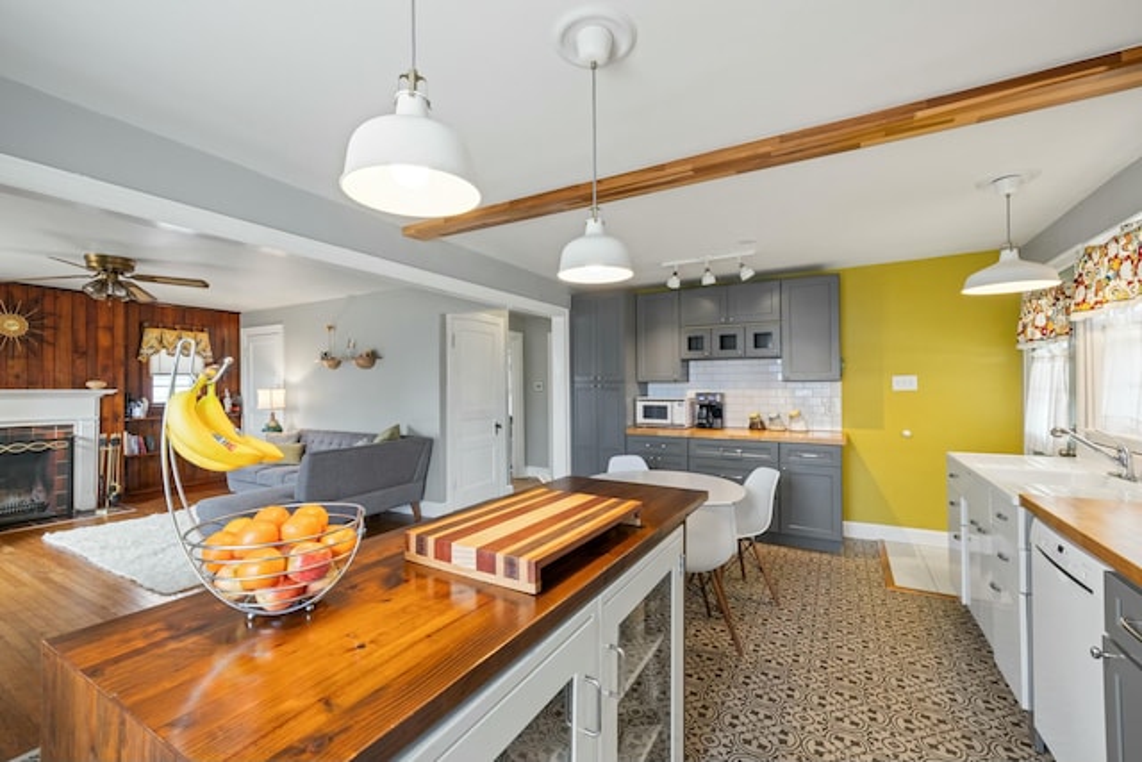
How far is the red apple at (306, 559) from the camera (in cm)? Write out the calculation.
Endpoints: (286, 562), (332, 562)
Physical size ≈ 7.9 cm
Size in the image = 332 - 286 = 46 px
Focal length ≈ 500 px
Depth = focal length * physical size / size in the image = 500 * 7.9 / 46 = 85.9 cm
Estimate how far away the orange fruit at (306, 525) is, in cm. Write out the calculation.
Endpoints: (280, 529), (326, 522)
Physical size ≈ 8.3 cm
Size in the image = sqrt((326 - 280)^2 + (529 - 522)^2) = 47 px
Depth = focal length * physical size / size in the image = 500 * 8.3 / 47 = 88.3 cm
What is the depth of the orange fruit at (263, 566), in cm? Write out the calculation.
Endpoints: (234, 569), (284, 569)
Physical size ≈ 8.2 cm
Size in the image = 284 - 234 = 50 px
Depth = focal length * physical size / size in the image = 500 * 8.2 / 50 = 82.0 cm
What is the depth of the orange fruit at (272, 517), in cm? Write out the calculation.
Endpoints: (258, 510), (288, 518)
Physical size ≈ 5.8 cm
Size in the image = sqrt((288 - 258)^2 + (518 - 510)^2) = 31 px
Depth = focal length * physical size / size in the image = 500 * 5.8 / 31 = 93.5 cm
